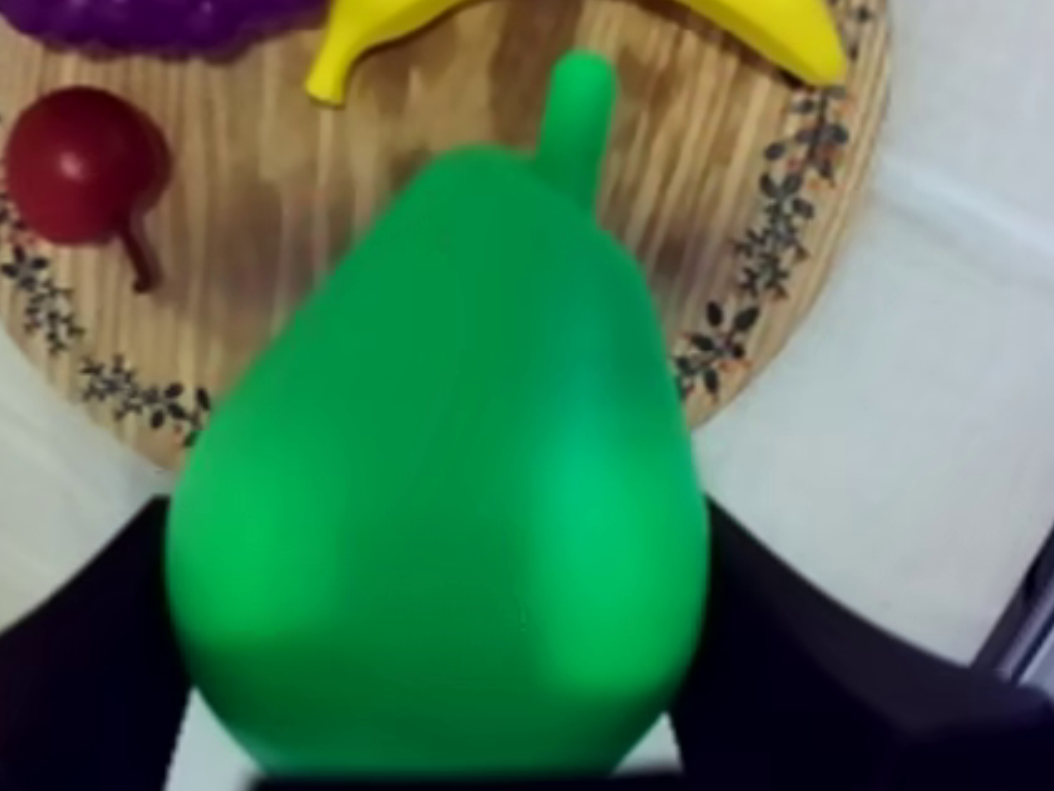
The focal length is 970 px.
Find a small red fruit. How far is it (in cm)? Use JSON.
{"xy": [83, 158], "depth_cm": 28.7}
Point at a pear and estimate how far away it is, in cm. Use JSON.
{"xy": [434, 471], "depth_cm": 9.8}
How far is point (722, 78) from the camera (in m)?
0.29
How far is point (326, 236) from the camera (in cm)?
32.6
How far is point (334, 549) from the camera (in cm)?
9.7
